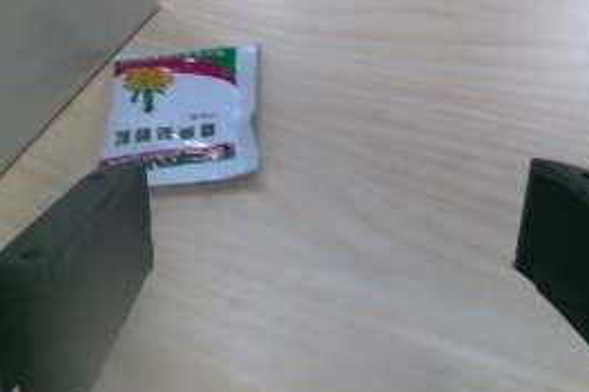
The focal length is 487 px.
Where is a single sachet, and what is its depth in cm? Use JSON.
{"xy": [183, 117], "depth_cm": 20.8}
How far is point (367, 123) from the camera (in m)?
0.20
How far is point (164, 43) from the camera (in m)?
0.25
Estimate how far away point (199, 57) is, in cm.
22.9
